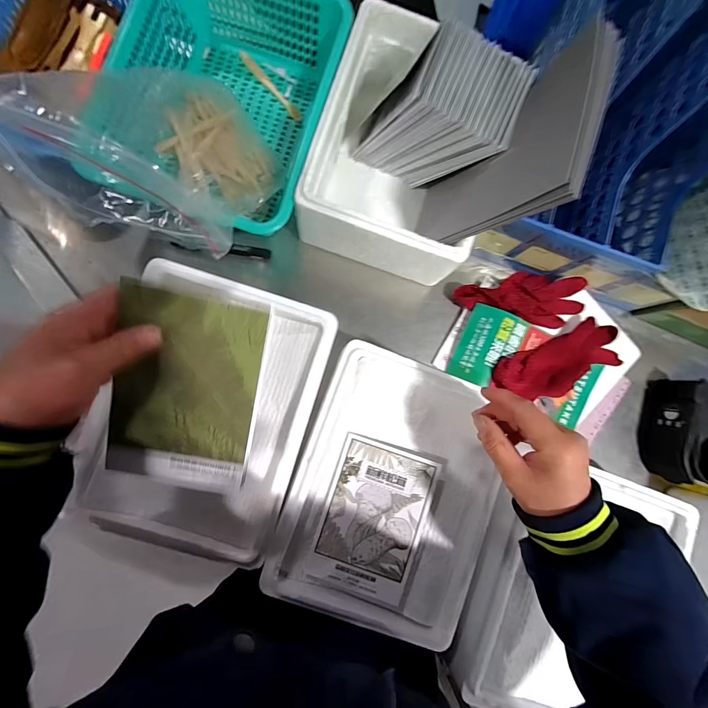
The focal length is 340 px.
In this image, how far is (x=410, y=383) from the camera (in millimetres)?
399

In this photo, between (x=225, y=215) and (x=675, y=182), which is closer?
(x=225, y=215)

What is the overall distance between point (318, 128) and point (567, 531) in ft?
1.626

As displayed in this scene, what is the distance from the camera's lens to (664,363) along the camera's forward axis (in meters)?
0.556

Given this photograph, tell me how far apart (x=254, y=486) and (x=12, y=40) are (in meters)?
0.729

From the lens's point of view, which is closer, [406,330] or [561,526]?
[561,526]

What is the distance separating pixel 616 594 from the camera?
0.241m

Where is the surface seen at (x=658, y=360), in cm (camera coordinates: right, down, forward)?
(49.6, 1.0, 55.5)

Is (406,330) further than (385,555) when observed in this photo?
Yes

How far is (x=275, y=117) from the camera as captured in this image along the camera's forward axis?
526mm

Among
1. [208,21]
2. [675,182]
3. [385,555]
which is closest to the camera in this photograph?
[385,555]

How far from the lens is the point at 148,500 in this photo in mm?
378

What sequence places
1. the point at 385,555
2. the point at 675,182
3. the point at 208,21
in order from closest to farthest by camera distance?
the point at 385,555 < the point at 675,182 < the point at 208,21

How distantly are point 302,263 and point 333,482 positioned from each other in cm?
32.9

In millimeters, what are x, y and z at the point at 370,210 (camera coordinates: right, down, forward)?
(25, -222, 523)

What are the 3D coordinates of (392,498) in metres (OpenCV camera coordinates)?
(0.044, 0.167, 0.389)

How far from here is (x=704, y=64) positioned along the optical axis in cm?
36.6

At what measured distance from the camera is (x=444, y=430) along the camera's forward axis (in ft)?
1.344

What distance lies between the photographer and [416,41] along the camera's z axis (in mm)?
447

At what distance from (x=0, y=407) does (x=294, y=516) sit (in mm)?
270

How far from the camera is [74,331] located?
0.754 feet

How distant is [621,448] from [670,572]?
0.368 metres

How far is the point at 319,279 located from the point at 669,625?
511 mm
